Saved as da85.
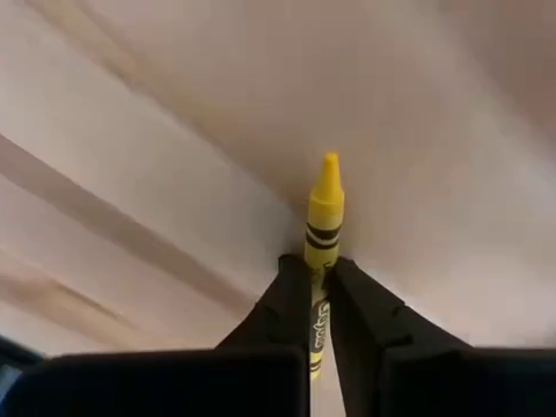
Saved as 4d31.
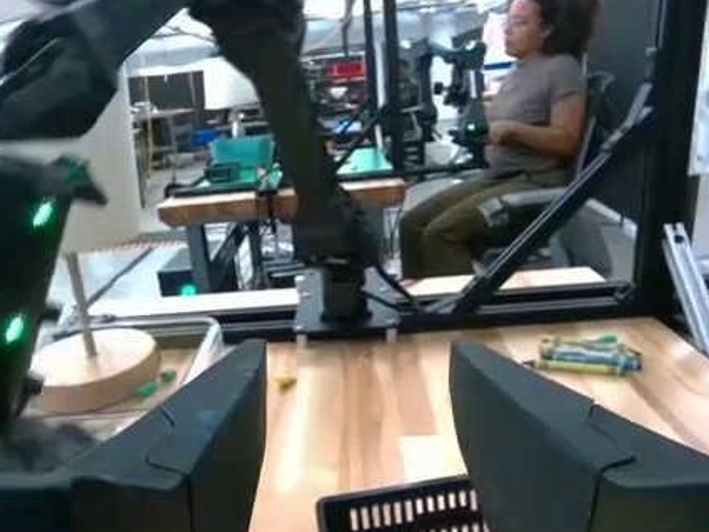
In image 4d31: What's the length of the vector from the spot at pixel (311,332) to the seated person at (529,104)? approximately 1492mm
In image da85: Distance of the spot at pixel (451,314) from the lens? approximately 118mm
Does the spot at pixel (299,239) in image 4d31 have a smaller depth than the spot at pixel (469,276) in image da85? no
